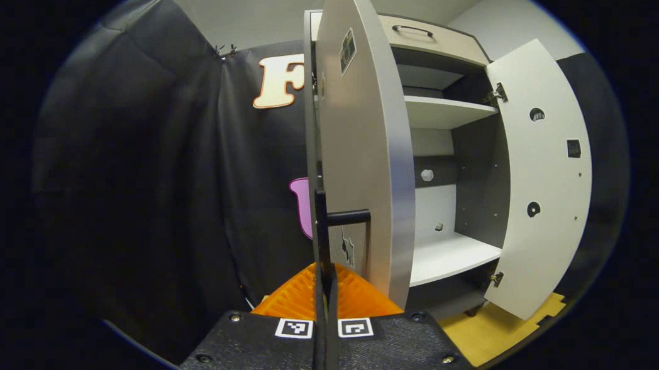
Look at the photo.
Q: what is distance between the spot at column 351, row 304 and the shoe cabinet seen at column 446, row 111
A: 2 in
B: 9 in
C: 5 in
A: B: 9 in
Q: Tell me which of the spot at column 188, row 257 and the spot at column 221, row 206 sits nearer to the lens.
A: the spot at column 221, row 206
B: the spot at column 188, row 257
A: B: the spot at column 188, row 257
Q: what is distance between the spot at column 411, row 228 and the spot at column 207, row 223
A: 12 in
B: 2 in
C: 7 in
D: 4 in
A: A: 12 in
